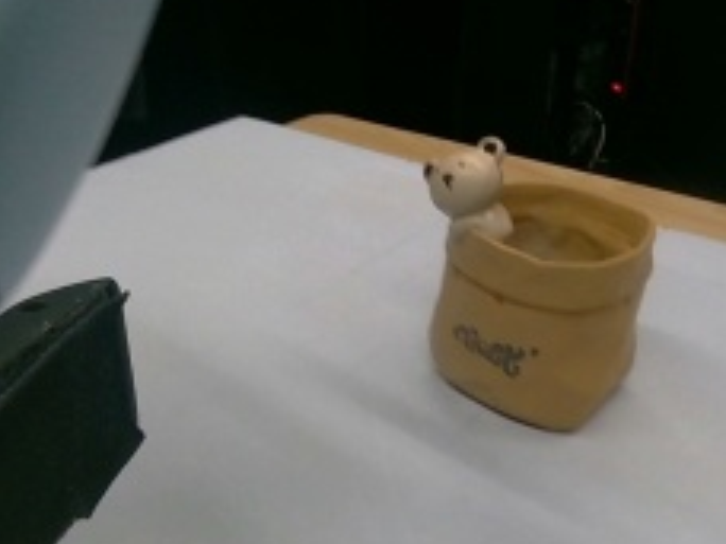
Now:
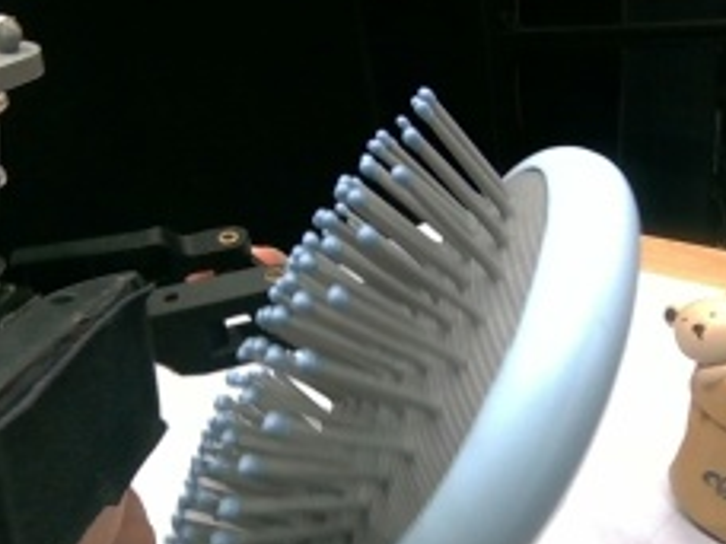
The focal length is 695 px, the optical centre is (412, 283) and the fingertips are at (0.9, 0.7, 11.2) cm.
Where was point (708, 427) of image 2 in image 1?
[459, 282]
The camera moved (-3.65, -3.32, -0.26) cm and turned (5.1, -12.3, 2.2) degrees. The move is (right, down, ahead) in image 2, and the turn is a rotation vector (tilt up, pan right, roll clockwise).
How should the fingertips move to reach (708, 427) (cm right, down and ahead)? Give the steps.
Match in image 1: (459, 282)
Lens distortion: small
Without the rotation = (459, 282) rotated by (-5.1, 12.3, -2.2) degrees = (615, 341)
Parallax in x = 615 − 708 = -93 px
Pixels from centre = 615 − 412 = 203 px
Depth = (focal length × move right − pixels from centre × move ahead) ÷ parallax = (695 × (-3.65) − 203 × (-0.26)) ÷ (-93) = (-2536.75 − (-52.78)) ÷ (-93) = -2483.97 ÷ (-93) = 26.7 cm
Right of the camera = (x − centre x) × depth ÷ focal length = (708 − 412) × 26.7 ÷ 695 = 11.4 cm
Down from the camera = (y − centre y) × depth ÷ focal length = (427 − 283) × 26.7 ÷ 695 = 5.5 cm
From the fingertips = (right, down, depth) − fingertips = (11.4, 5.5, 26.7) − (0.9, 0.7, 11.2) = (10.5, 4.8, 15.5) cm
Would the fingertips close on that exact spot? no
